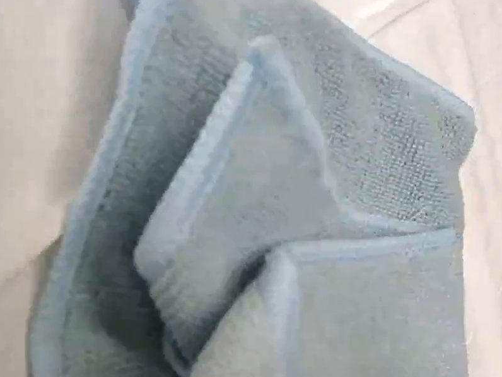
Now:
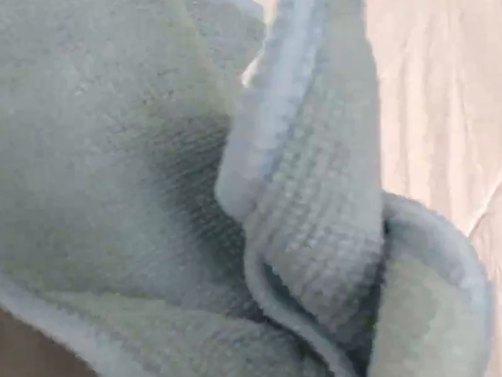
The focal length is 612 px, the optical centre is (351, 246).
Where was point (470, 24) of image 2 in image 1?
out of view
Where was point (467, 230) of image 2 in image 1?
out of view
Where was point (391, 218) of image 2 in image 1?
moved
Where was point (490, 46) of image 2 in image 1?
out of view
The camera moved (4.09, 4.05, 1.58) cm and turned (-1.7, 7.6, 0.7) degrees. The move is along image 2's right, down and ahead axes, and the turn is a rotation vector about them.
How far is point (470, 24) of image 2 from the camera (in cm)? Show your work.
Same point in image 1: out of view, so can't triangulate
Depth ~ 40.4 cm
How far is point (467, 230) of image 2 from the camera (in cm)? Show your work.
Same point in image 1: out of view, so can't triangulate
Depth ~ 38.8 cm
